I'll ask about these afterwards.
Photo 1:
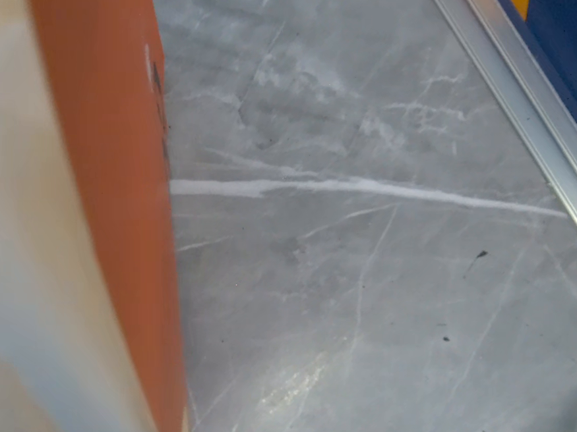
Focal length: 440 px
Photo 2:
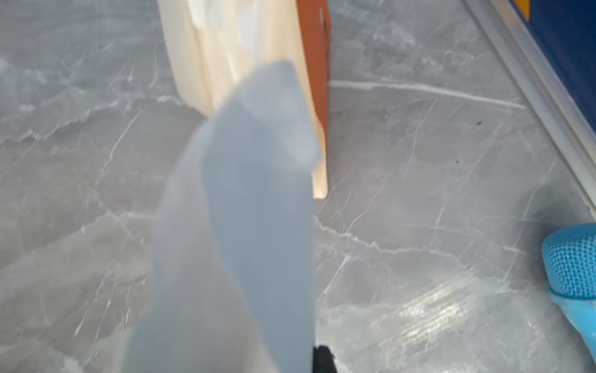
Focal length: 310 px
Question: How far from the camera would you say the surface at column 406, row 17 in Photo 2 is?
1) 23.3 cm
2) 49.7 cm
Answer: 1

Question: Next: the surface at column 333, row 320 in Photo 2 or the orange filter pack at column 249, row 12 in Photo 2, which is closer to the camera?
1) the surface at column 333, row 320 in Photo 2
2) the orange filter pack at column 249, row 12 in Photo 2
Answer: 2

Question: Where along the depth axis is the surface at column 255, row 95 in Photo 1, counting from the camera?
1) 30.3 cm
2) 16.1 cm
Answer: 2

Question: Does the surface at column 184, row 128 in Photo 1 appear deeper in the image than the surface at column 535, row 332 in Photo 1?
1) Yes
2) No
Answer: 2

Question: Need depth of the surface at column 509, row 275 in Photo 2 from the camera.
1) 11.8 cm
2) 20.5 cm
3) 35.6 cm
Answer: 2

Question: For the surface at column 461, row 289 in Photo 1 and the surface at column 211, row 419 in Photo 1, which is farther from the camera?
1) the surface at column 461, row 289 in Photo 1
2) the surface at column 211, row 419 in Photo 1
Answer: 1

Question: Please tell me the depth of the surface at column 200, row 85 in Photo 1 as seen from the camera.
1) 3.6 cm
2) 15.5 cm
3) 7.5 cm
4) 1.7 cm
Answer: 2

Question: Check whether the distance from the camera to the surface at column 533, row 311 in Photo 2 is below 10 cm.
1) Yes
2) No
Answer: 2

